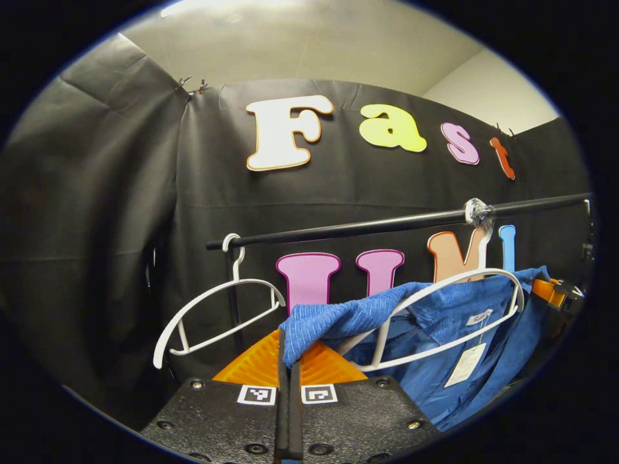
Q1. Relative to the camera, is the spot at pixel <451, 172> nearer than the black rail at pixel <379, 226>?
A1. No

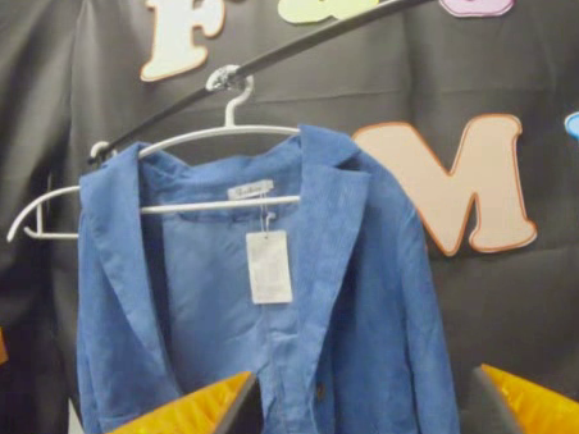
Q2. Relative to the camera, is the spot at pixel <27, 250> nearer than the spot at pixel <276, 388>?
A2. No

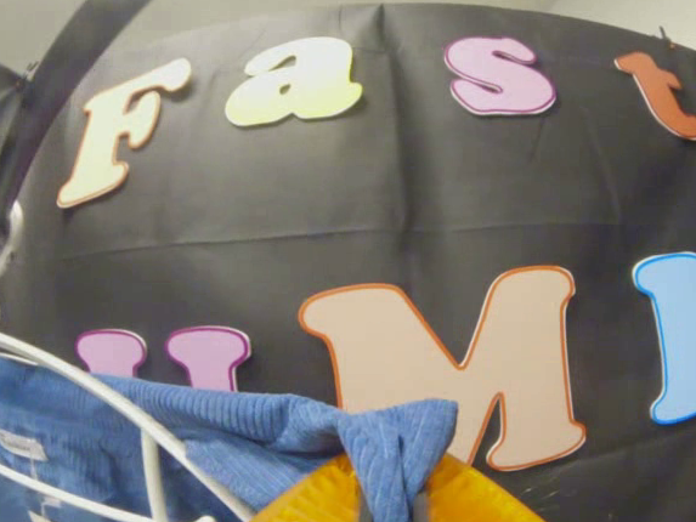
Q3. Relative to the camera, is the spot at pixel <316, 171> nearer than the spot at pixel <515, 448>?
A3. No

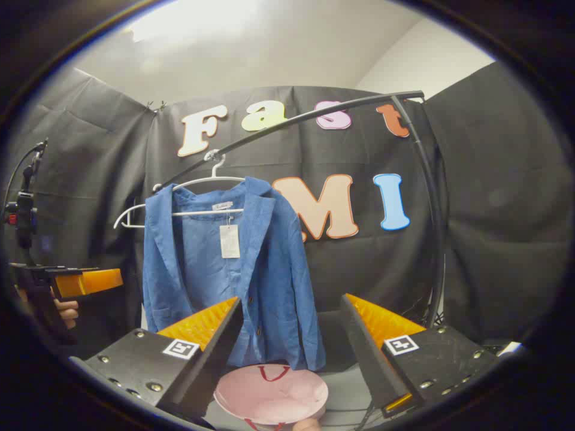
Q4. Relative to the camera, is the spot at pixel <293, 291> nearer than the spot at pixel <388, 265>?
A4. Yes

